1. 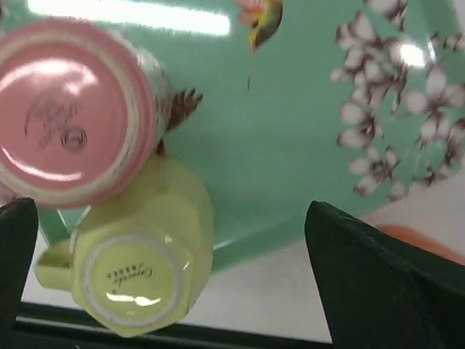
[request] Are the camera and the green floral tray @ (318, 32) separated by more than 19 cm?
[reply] Yes
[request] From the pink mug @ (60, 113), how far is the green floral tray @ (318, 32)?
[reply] 18.6 cm
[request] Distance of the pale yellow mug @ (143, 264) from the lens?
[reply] 20.8 cm
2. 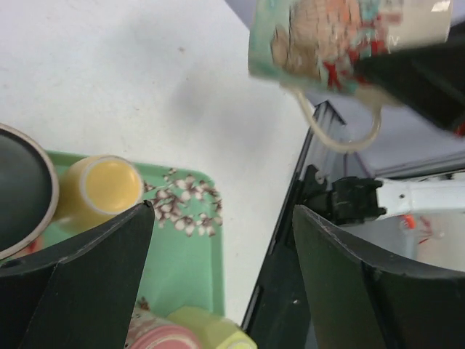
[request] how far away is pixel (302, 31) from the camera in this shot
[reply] 21.3 cm
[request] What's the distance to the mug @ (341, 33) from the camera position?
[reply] 20.5 cm
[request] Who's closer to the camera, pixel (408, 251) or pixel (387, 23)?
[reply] Pixel (387, 23)
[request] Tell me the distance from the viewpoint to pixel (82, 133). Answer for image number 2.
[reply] 34.7 cm
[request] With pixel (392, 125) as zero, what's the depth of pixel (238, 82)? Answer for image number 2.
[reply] -16.7 cm
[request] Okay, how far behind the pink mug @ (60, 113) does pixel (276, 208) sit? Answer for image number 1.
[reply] 13.4 cm
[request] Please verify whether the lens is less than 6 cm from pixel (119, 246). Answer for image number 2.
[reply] No
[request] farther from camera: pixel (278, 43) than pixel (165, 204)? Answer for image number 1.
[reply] Yes
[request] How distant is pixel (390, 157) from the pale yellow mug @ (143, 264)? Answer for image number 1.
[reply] 19.5 cm
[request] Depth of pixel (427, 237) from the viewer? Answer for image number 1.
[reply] 33.6 cm
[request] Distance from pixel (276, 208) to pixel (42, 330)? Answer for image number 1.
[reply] 20.2 cm
